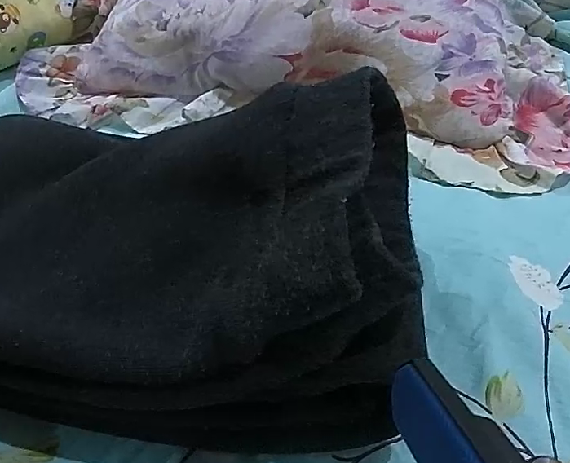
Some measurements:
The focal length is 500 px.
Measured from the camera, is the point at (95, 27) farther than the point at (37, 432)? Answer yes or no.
Yes.

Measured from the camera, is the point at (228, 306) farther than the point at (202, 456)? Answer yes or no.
No.

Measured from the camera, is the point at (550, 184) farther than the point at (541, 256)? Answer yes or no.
Yes.

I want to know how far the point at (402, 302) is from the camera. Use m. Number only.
0.151

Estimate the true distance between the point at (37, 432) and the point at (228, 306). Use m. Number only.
0.100

